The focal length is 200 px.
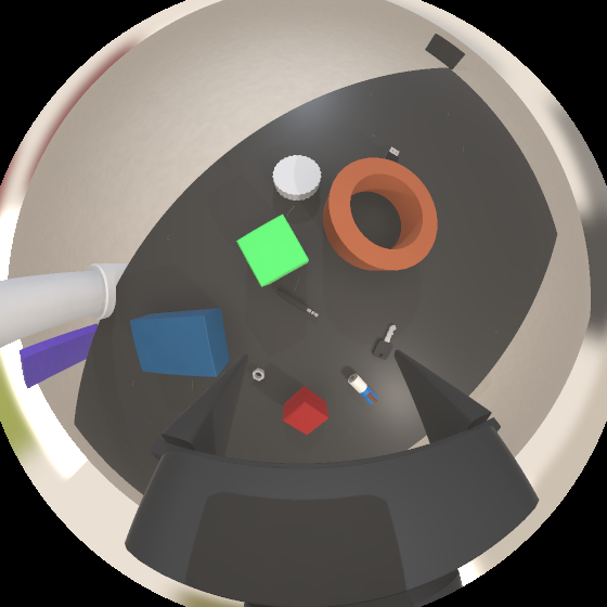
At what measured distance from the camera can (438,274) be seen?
21.8cm

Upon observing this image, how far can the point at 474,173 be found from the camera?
7.68 inches

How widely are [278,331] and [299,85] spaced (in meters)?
1.345

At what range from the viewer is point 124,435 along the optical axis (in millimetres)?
258

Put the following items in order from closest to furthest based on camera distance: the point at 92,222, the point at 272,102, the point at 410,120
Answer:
the point at 410,120, the point at 272,102, the point at 92,222

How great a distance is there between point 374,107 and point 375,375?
0.379 metres

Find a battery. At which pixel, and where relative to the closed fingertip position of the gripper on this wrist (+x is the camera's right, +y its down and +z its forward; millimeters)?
(362, 388), offset (60, 73, 114)

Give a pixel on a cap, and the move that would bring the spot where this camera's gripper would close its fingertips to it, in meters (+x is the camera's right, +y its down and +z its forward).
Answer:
(297,177), offset (-0.017, -0.162, 0.076)

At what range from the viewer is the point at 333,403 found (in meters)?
0.241

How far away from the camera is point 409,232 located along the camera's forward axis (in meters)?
0.189

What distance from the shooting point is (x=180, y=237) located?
0.680ft

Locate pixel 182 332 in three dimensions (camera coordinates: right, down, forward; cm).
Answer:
(-12.2, 2.9, 17.8)

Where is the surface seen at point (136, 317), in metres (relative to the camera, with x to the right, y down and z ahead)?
(-0.240, 0.019, 0.220)

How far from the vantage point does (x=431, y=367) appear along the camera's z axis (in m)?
0.237

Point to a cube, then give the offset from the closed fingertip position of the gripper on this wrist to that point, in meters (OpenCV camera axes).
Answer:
(272, 250), offset (-0.037, -0.075, 0.058)

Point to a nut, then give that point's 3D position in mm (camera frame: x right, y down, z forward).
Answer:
(258, 371), at (-53, 80, 225)

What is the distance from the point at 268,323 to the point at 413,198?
8.15 inches

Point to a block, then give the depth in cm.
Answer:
(305, 411), 20.0 cm

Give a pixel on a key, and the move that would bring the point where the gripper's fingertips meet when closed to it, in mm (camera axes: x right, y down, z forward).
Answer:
(384, 345), offset (86, 20, 118)

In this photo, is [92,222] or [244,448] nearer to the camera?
[244,448]

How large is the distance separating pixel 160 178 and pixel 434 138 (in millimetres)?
1174

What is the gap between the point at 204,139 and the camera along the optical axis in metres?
0.714

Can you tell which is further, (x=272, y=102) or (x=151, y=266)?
(x=272, y=102)
